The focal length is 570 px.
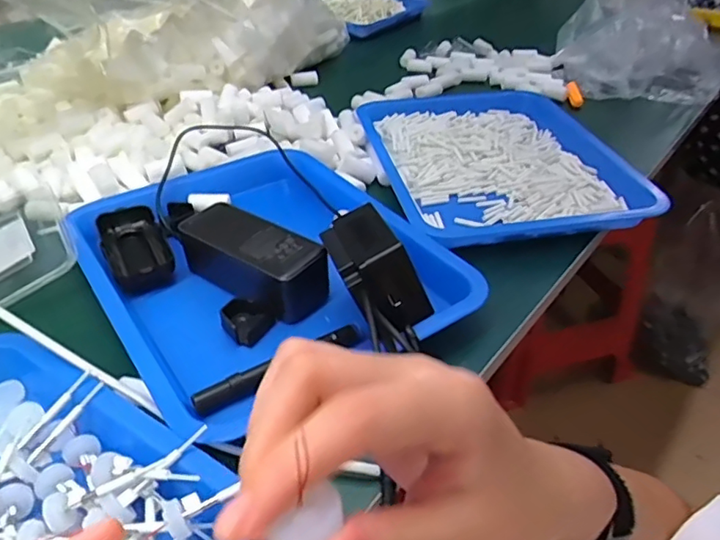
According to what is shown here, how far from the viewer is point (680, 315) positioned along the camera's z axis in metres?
1.408

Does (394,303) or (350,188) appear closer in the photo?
(394,303)

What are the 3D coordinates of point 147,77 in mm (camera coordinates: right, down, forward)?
(-266, -240, 712)

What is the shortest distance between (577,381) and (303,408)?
4.513 ft

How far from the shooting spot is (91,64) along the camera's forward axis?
72.1cm

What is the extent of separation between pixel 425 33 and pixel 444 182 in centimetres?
76.5

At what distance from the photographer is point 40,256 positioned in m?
0.491

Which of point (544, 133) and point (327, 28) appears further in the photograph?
point (327, 28)

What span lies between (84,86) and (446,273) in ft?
1.811

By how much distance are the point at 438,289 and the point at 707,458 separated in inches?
49.37

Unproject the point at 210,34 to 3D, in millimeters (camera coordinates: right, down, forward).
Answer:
(-194, -304, 737)

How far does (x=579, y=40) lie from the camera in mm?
962

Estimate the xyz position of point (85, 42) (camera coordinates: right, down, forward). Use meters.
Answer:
(-0.358, -0.297, 0.744)

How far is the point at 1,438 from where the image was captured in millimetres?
355

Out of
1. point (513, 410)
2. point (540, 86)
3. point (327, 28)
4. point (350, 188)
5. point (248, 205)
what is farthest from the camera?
point (513, 410)

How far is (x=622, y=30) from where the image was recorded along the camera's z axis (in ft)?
2.674

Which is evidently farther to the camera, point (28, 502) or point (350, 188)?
point (350, 188)

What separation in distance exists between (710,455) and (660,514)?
127.9 centimetres

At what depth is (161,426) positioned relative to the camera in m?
0.347

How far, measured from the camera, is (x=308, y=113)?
717mm

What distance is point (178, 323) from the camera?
1.521 feet

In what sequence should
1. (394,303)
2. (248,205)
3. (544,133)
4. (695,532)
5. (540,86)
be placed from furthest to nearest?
(540,86)
(544,133)
(248,205)
(394,303)
(695,532)

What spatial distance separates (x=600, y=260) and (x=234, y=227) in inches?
47.27
